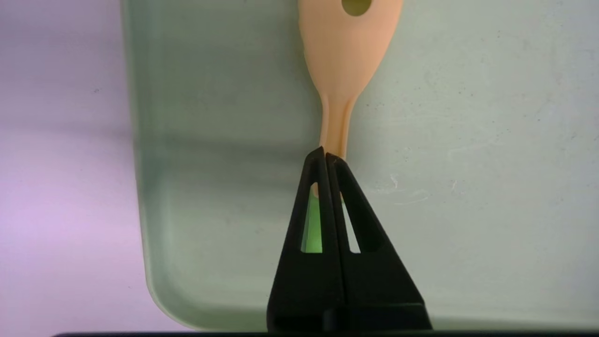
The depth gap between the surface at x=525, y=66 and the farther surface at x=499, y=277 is 4 cm.
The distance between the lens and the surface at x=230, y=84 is 12 cm.
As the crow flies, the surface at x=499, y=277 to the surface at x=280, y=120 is 15 cm.
